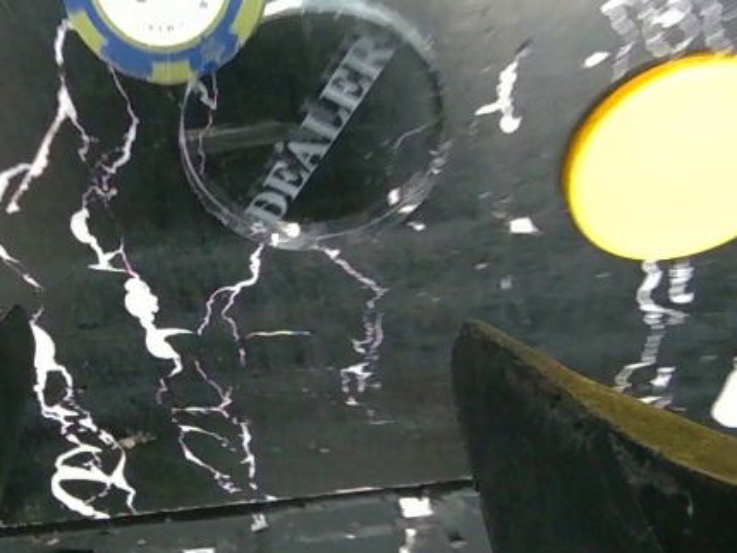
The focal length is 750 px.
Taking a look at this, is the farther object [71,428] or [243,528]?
[243,528]

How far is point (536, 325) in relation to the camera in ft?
0.687

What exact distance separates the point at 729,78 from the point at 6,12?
15.0cm

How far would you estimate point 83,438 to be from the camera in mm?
218

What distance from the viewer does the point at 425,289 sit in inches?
7.77

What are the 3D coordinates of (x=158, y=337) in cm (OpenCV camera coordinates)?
(-5.7, 1.7, 19.7)

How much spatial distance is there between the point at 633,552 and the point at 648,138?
0.111 metres

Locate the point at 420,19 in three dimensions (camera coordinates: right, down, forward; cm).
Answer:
(1.0, -5.2, 15.2)

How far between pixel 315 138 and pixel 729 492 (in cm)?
11.5

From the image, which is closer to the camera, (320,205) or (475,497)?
(320,205)

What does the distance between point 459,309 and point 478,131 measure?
5.2 centimetres

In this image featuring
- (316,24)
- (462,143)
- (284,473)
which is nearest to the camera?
(316,24)

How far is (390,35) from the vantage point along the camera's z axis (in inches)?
6.04

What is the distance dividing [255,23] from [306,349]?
0.304ft

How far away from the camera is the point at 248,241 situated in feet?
0.594

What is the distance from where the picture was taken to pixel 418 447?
23.7 cm

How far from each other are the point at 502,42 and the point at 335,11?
1.40 inches

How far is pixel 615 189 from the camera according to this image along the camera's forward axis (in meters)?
0.179

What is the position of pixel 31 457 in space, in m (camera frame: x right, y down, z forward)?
(-0.105, 0.057, 0.222)

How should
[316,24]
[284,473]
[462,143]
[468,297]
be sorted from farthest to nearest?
[284,473] → [468,297] → [462,143] → [316,24]

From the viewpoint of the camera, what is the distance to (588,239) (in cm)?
19.3

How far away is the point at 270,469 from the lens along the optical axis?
236mm

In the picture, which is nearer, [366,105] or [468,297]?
[366,105]
